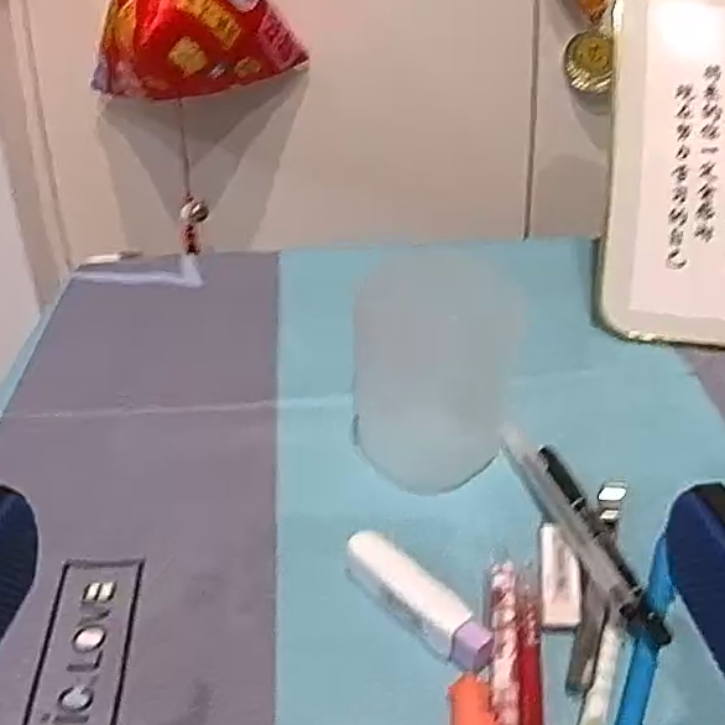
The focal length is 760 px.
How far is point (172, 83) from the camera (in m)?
0.63
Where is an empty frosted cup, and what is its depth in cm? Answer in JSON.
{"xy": [437, 377], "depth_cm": 33.9}
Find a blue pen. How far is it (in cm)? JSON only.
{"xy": [639, 674], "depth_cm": 25.2}
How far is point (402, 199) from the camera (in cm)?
80.7
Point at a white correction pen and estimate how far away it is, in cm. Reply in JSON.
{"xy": [416, 594], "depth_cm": 28.1}
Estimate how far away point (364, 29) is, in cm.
72.0
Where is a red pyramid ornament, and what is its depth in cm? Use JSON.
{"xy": [193, 4], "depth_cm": 57.8}
